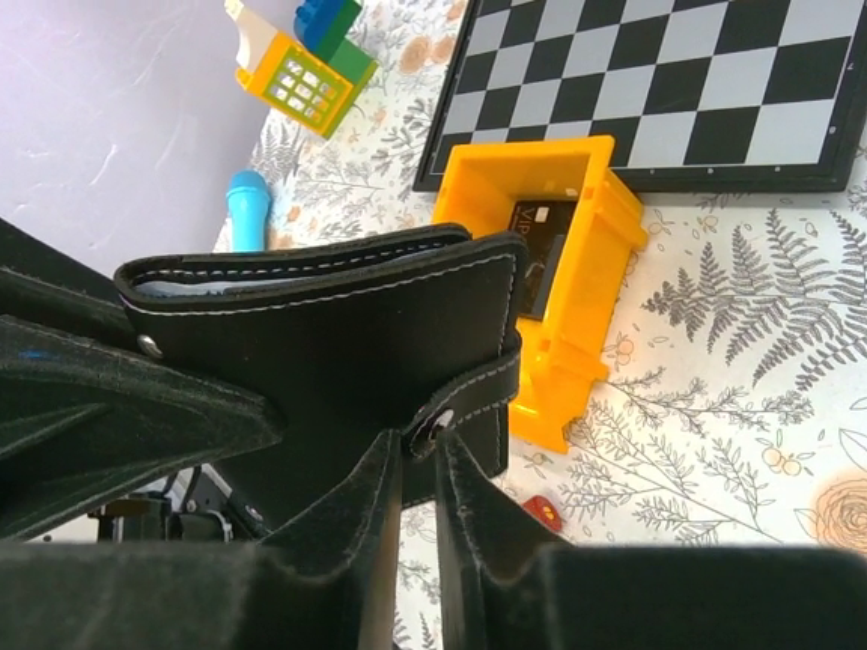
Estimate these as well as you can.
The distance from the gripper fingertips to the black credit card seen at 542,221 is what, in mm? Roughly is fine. 316
